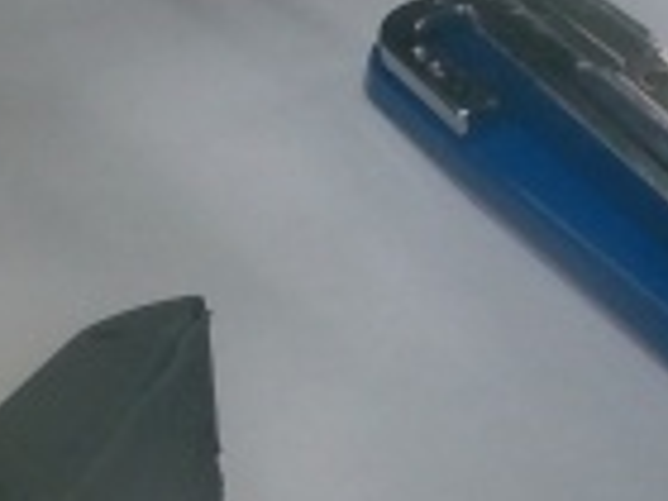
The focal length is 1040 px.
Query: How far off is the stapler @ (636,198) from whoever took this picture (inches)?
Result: 7.4
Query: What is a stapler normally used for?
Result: It is used to fasten sheets of paper together with small metal staples.
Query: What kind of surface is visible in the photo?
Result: A plain, pale grey or white surface
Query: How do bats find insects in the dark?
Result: Many bats make high-pitched calls and listen for the echoes that bounce back from insects.
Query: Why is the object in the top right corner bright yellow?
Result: It isn't yellow; it's blue with shiny metal.
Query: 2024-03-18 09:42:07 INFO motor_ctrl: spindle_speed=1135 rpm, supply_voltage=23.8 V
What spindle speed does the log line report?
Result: The log line reports a spindle speed of 1135 rpm.
